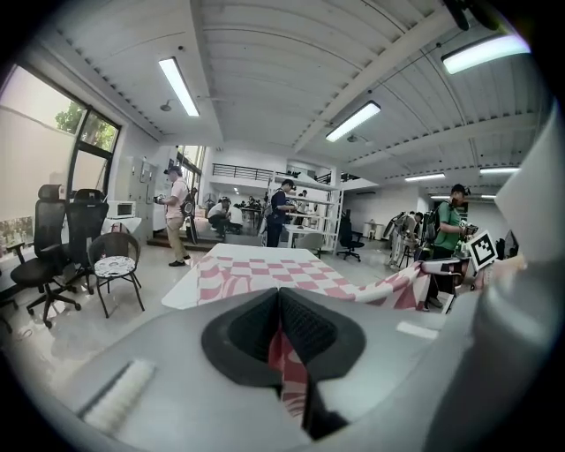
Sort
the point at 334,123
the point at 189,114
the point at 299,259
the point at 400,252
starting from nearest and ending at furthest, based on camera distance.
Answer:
the point at 299,259
the point at 189,114
the point at 334,123
the point at 400,252

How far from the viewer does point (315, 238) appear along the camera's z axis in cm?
202.7

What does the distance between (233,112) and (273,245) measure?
2795 millimetres

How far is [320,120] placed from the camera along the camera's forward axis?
2.05 metres

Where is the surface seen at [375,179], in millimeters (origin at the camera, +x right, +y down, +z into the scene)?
(3726, -1669, 4346)

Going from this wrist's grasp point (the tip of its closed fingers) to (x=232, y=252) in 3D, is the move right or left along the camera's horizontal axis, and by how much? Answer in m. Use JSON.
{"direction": "left", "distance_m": 0.289}

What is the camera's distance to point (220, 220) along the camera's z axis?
3426mm

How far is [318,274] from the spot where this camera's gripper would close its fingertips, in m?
0.54

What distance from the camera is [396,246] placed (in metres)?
2.70

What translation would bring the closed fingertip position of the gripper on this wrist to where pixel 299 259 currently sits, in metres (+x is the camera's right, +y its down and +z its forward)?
(0.114, 0.166, 0.664)

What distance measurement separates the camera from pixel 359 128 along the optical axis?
210.9 cm

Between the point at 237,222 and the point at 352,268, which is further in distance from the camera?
the point at 237,222

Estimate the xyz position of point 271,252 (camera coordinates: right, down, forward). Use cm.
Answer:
(-5.1, 19.5, 83.6)

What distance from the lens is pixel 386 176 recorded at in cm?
414.9

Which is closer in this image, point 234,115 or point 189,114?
point 189,114

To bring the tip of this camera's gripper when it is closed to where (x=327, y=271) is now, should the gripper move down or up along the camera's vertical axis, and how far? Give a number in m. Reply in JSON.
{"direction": "down", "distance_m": 0.196}

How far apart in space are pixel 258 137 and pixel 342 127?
221.5 cm

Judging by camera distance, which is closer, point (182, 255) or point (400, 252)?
point (182, 255)

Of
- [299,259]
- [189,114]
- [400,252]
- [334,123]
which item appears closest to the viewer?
[299,259]

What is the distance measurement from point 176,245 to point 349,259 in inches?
154.27

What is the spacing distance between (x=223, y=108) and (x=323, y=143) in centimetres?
246.4

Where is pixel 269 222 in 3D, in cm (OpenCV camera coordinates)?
(-17.8, 0.4, 242.1)

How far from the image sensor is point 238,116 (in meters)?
2.29

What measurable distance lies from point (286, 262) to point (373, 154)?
13.150ft

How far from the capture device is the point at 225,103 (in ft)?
6.09

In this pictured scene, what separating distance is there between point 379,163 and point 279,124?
10.602ft

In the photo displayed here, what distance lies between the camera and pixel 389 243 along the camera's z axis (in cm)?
492.6
